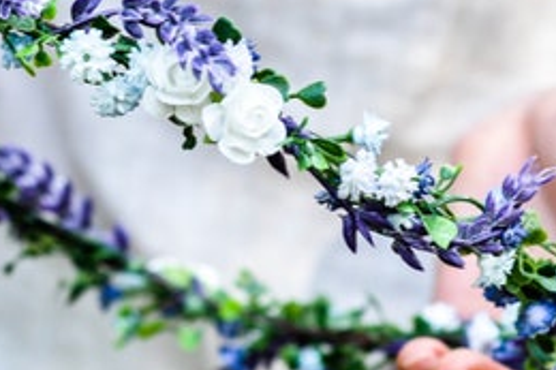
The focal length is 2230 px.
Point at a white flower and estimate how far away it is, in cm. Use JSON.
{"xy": [246, 122], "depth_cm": 53.2}
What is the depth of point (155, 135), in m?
0.797
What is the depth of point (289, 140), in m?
0.545
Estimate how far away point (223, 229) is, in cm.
79.2
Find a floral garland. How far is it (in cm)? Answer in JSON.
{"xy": [242, 131], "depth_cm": 53.3}
